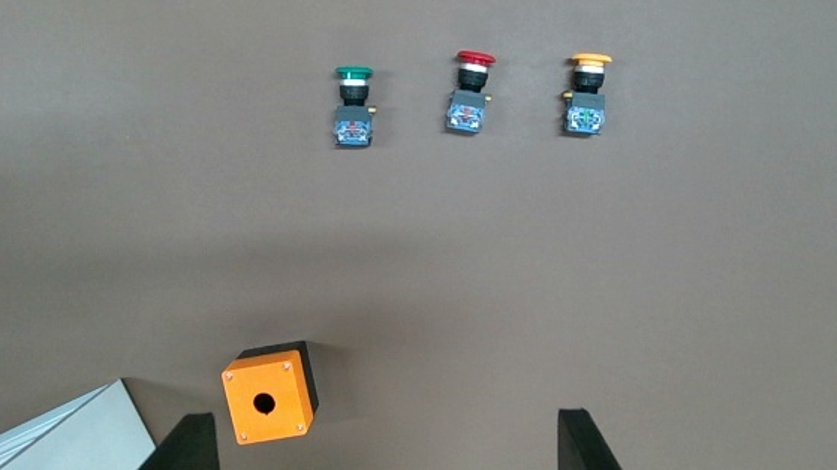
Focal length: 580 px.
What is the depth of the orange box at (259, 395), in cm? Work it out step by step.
True size: about 8.6 cm
Edge pixels: (228, 402), (313, 385)
Size in the image = sqrt((313 - 228)^2 + (402 - 385)^2) = 87 px
Distance from the camera = focal length * true size / size in the image = 580 * 8.6 / 87 = 57.3 cm
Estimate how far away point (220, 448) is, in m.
0.654
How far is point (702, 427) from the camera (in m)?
0.637
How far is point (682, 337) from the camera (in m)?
0.625
